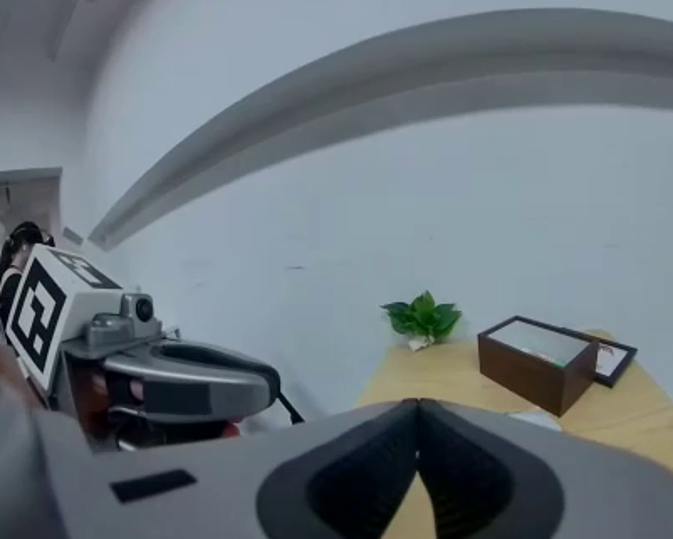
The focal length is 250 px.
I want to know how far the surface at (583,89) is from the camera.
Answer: 13.6 inches
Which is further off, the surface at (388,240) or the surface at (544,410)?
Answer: the surface at (388,240)
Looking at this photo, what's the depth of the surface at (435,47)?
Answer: 18.2 inches
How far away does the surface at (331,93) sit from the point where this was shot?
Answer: 27.4 inches
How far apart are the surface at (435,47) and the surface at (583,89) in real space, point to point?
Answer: 15.2 inches
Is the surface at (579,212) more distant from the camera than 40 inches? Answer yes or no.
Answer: no
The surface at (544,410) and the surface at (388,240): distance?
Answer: 21.7 inches
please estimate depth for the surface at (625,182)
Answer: 13.2 inches
